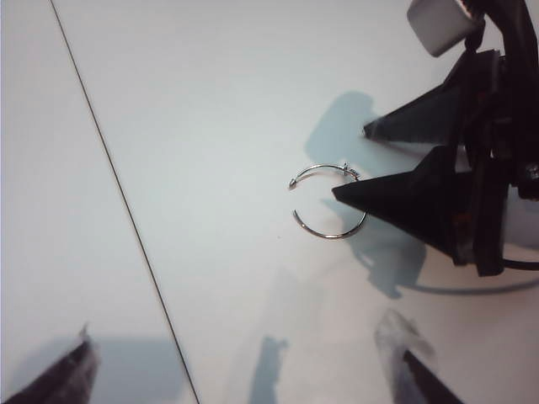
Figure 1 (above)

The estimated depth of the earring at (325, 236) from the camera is 25.5 cm.
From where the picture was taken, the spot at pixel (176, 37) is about 31.7 cm away.
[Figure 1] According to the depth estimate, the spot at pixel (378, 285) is 24.4 cm from the camera.
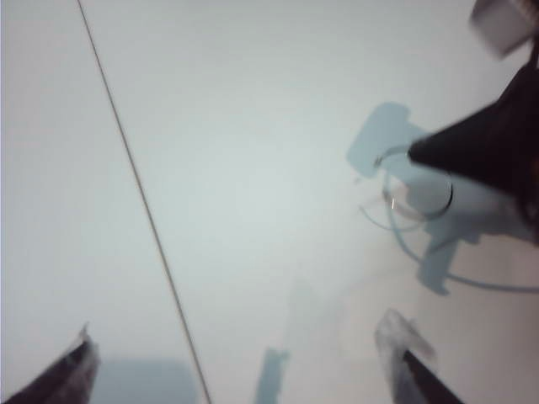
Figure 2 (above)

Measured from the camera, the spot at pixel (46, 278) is 24.0 cm away.
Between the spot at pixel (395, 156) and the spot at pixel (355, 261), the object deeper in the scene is the spot at pixel (395, 156).
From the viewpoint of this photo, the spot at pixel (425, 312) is 24.9 cm away.
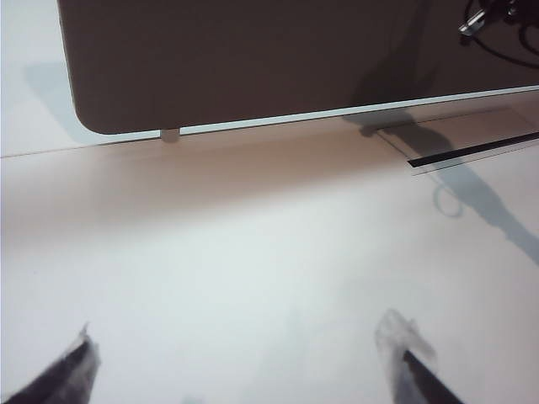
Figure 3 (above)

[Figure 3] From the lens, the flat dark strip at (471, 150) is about 63.7 cm away.
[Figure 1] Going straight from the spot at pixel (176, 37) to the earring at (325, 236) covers 20.6 cm.
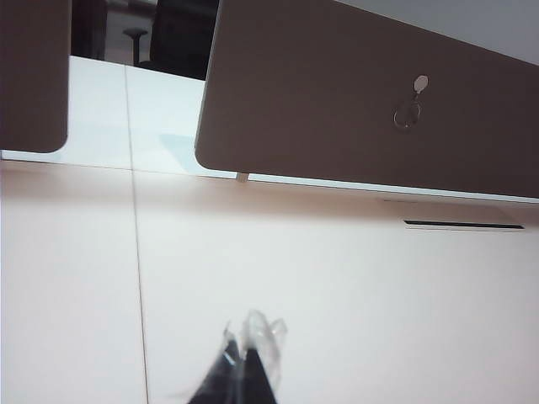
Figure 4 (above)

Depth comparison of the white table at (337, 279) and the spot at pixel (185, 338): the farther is the white table at (337, 279).
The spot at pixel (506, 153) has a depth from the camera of 92.4 cm.
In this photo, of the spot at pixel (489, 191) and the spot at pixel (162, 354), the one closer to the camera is the spot at pixel (162, 354).
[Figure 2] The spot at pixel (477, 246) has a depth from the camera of 27.4 cm.
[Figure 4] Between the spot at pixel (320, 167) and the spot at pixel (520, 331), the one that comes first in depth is the spot at pixel (520, 331).
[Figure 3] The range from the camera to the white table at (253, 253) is 39.0 cm.
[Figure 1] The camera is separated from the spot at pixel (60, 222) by 23.9 cm.
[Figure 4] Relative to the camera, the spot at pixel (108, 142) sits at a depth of 73.4 cm.
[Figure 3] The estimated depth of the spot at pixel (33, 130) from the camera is 43.6 cm.
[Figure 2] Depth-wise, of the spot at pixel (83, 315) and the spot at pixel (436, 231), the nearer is the spot at pixel (83, 315).
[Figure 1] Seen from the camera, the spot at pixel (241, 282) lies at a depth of 23.5 cm.
